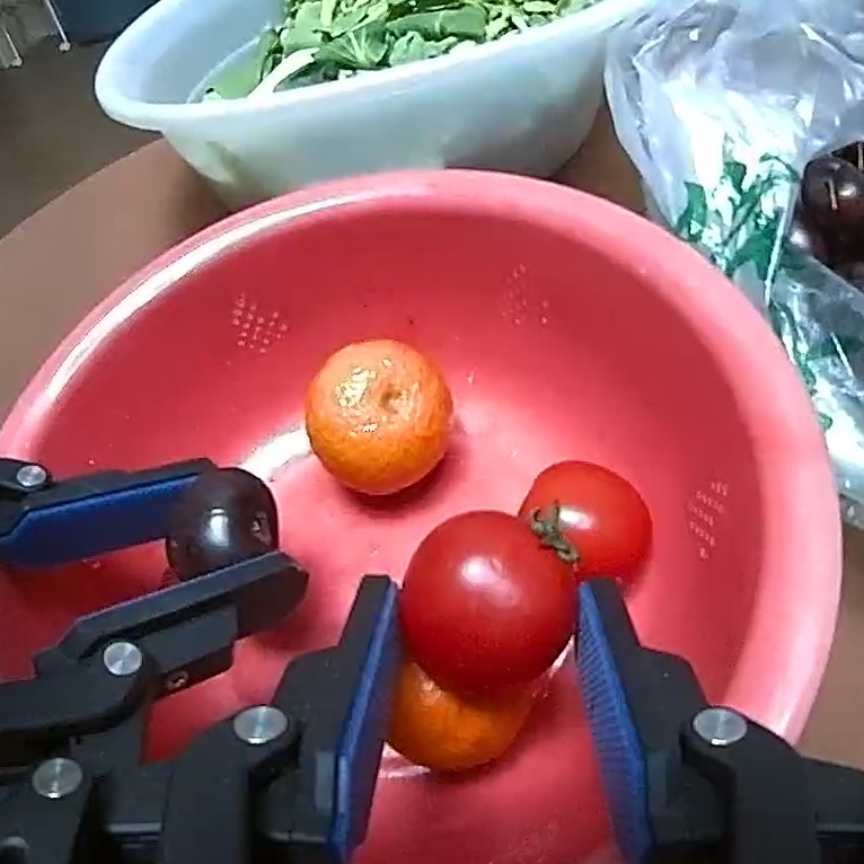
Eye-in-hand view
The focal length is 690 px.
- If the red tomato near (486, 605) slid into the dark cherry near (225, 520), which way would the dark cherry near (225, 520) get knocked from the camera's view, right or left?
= left
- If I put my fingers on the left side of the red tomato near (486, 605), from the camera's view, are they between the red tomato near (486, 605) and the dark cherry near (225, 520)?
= yes
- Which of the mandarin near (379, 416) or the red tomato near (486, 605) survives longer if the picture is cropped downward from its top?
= the red tomato
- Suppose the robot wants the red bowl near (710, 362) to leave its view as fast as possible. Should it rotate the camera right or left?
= left
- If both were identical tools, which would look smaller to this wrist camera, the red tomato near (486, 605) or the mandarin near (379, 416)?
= the mandarin
